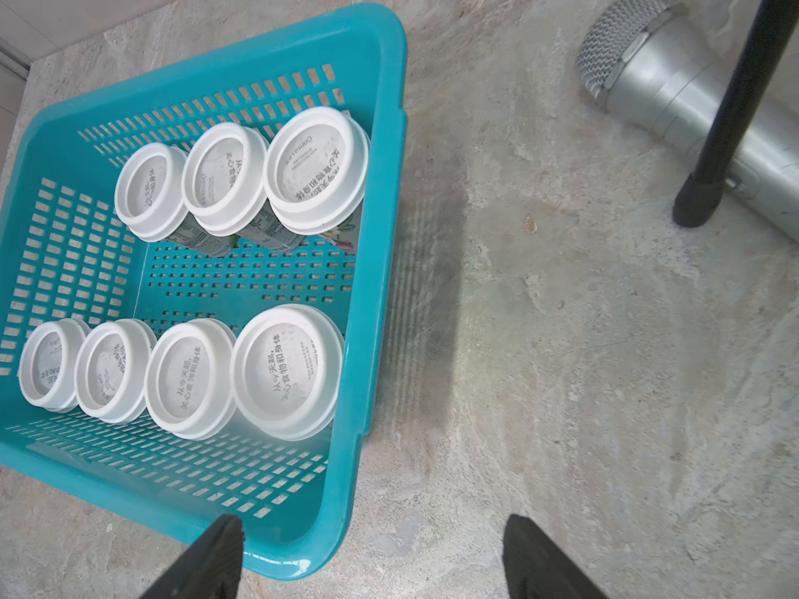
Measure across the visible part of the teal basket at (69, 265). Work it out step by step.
Real size ≈ 26.8 cm
Opposite edges: (138, 521), (245, 40)
Size in the image = √((245 − 138)² + (521 − 40)²) = 493 px
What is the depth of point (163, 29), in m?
0.45
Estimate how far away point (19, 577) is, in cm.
38.1
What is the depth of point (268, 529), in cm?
16.6
